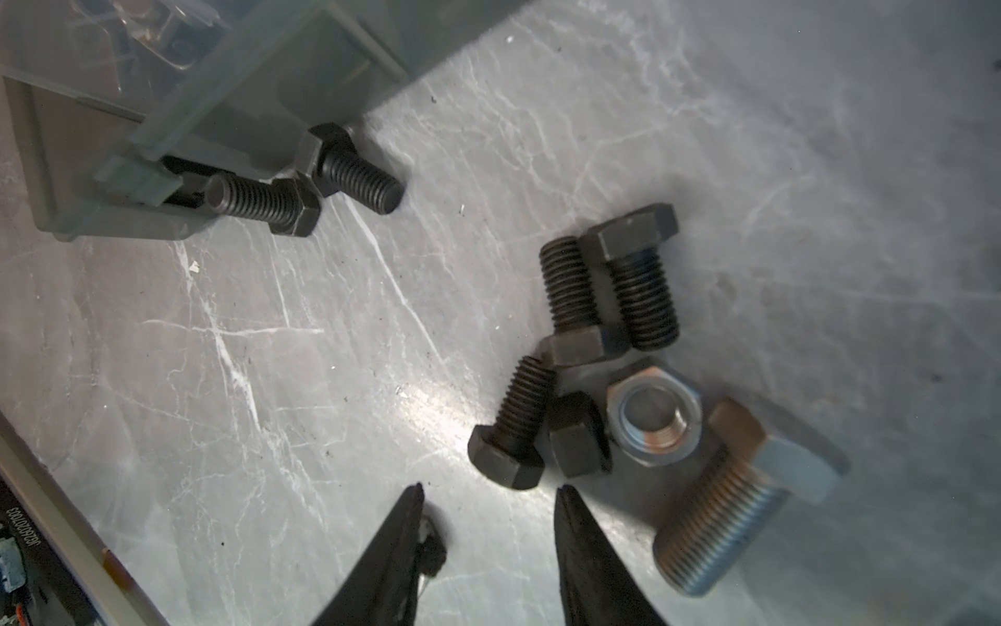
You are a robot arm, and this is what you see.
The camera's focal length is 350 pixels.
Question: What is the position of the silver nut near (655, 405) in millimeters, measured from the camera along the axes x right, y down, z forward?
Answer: (49, 28, 104)

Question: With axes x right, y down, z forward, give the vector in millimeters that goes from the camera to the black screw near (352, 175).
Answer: (-48, -42, 123)

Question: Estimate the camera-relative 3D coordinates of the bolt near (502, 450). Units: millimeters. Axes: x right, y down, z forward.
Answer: (4, 40, 102)

